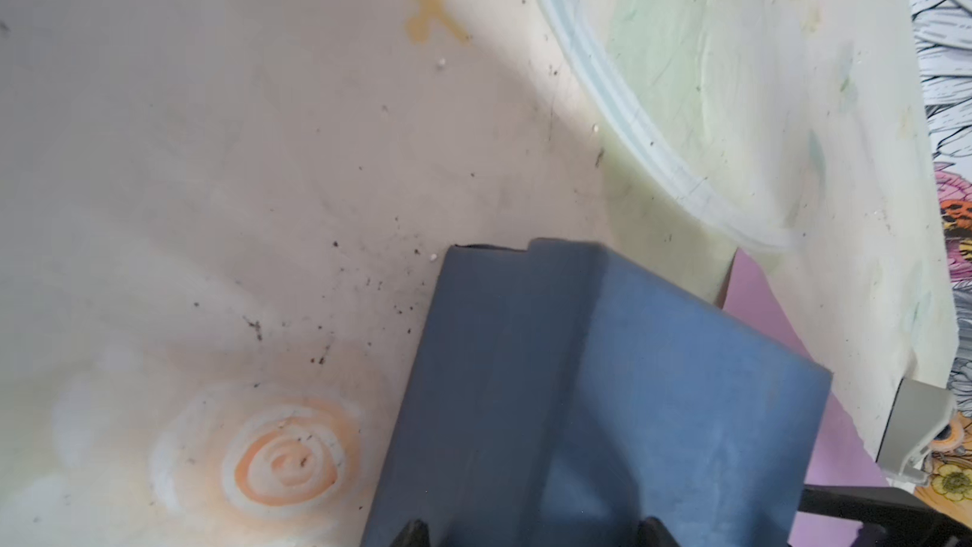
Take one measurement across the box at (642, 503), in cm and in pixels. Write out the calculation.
Actual size ~ 14.1 cm
Endpoints: (394, 431), (786, 546)
Size in pixels = sqrt((786 - 394)**2 + (546 - 431)**2) = 409 px
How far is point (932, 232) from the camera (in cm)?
50.0
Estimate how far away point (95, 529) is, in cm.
9.6
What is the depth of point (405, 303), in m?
0.13
